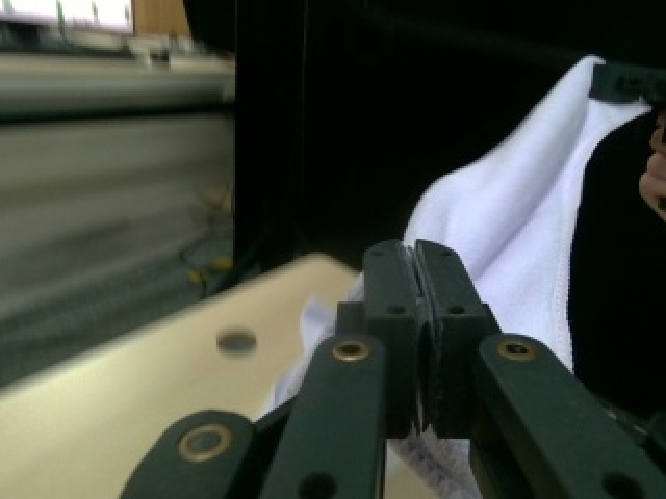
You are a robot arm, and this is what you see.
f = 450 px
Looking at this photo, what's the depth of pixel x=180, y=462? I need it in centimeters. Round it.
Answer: Depth: 5 cm.
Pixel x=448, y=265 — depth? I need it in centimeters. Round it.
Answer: Its depth is about 10 cm.
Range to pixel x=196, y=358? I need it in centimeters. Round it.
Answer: I'd estimate 54 cm.
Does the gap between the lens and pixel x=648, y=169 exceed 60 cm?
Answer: no
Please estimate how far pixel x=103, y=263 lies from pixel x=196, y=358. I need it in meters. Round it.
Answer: approx 1.47 m
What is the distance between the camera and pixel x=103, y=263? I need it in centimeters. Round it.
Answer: About 181 cm.
